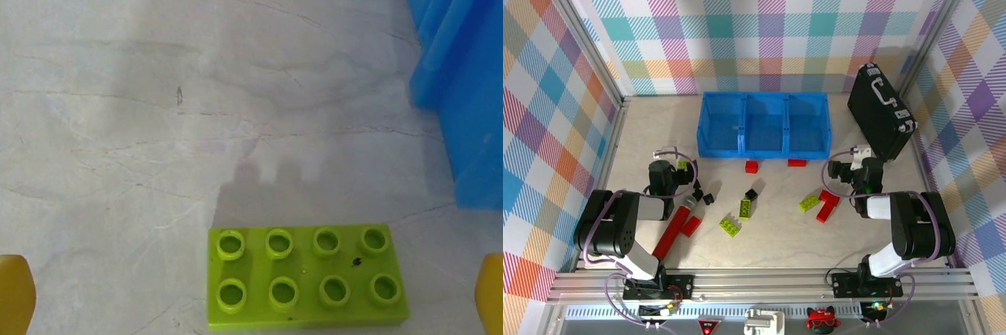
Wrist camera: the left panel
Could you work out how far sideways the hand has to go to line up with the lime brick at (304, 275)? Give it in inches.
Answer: right by 0.7 inches
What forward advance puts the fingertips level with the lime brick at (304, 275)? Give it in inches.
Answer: 1.4 inches
